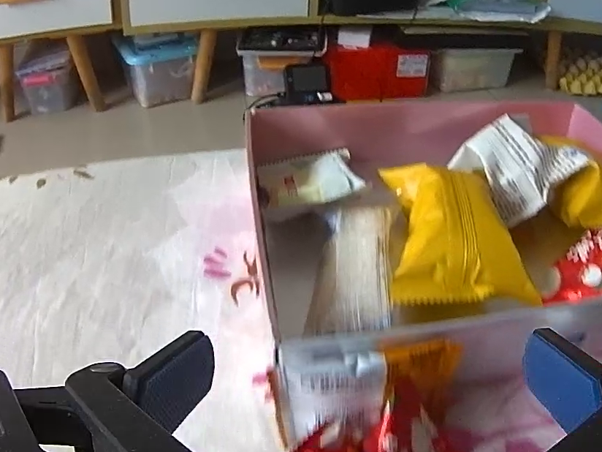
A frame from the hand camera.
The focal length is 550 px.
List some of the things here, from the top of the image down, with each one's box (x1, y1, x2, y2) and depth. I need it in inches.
red plastic box: [324, 41, 430, 102]; 45.9 in
white snack packet: [448, 115, 590, 227]; 12.4 in
white snack packet: [256, 149, 366, 221]; 12.0 in
yellow snack bag: [379, 165, 541, 306]; 9.9 in
yellow snack bag: [381, 338, 462, 422]; 8.0 in
white snack packet: [276, 350, 387, 450]; 7.6 in

